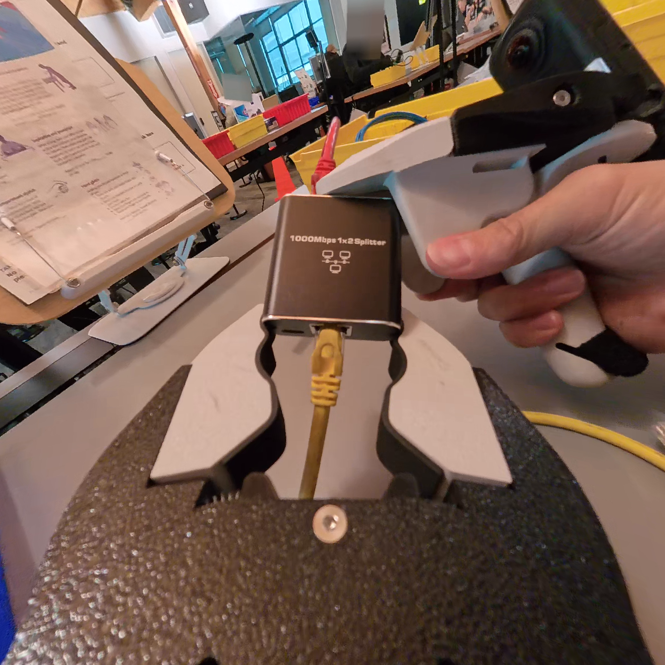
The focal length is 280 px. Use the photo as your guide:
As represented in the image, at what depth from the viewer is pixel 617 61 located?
0.128 m

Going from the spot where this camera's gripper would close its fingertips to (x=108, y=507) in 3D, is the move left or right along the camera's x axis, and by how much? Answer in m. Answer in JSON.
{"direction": "left", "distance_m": 0.044}

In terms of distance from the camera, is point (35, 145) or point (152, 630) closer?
point (152, 630)

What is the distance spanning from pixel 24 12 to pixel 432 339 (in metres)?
0.596

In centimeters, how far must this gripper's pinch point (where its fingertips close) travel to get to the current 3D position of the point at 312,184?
5.9

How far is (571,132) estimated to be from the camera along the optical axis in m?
0.104

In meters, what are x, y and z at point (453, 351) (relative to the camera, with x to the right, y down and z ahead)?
(0.042, 0.007, 0.096)

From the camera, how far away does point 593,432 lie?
14.3 cm

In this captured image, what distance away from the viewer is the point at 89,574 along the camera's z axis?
4.6 cm

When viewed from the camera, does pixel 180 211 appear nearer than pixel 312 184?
No

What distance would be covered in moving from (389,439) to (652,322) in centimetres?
12.7

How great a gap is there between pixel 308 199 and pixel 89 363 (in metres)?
0.435

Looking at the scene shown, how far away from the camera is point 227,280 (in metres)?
0.445

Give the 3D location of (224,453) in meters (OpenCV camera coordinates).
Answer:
(-0.025, 0.028, 0.064)

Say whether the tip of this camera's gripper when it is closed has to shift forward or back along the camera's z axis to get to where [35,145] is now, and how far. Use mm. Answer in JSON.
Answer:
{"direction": "forward", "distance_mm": 171}

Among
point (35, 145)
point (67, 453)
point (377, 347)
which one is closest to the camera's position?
point (377, 347)

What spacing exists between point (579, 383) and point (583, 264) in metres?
0.056

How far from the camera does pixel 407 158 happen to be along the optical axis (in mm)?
106

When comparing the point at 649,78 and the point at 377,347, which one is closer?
the point at 649,78

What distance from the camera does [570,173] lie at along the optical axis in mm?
118

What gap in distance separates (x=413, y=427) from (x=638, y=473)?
142 mm

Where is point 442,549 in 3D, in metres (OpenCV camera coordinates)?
(0.018, 0.036, 0.046)

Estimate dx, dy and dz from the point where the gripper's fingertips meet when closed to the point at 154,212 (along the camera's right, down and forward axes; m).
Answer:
(-0.231, -0.145, 0.220)

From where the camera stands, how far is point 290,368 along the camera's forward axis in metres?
0.255

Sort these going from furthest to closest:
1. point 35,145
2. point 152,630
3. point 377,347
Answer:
1. point 35,145
2. point 377,347
3. point 152,630

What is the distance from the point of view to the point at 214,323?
1.181 ft

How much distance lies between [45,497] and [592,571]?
1.175 ft
